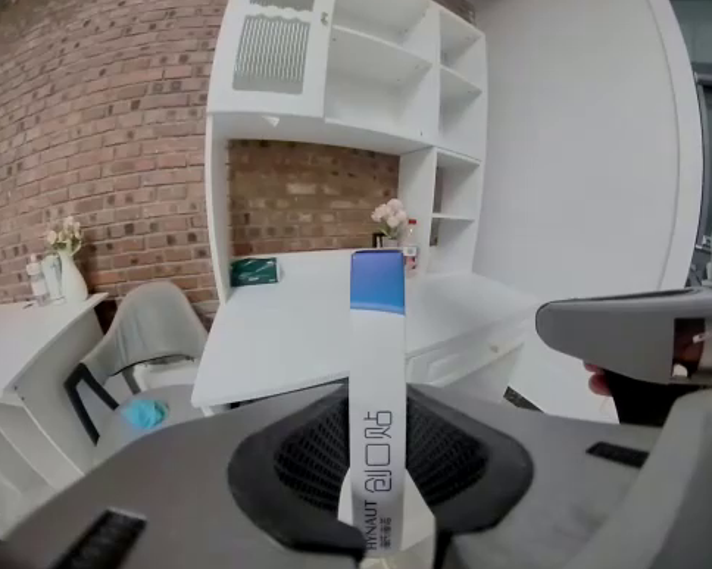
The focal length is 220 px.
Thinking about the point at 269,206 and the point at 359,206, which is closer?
the point at 269,206

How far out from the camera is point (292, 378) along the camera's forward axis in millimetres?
354

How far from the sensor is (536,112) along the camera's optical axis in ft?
2.35

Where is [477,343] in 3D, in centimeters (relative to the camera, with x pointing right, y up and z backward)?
(32.0, -16.1, -53.2)

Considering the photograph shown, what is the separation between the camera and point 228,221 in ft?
2.60

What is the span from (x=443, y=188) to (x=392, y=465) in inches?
46.29

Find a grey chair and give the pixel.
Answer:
(146, 334)

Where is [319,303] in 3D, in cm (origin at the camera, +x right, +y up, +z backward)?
(-10.3, -5.5, -63.1)

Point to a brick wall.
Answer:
[80,115]

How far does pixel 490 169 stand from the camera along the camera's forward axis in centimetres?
105.6

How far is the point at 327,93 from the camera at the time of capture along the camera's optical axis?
0.68 m

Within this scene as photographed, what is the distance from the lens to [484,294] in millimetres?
708

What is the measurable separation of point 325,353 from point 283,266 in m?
0.54

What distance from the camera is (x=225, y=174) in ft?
2.36

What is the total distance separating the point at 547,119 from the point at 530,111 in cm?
12.0

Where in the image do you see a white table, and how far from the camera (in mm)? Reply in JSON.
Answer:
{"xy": [299, 322], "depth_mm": 529}

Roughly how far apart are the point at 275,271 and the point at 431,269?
673 mm

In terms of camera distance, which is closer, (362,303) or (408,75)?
(362,303)

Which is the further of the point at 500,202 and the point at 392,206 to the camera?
the point at 500,202

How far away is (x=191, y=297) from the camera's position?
0.83 meters
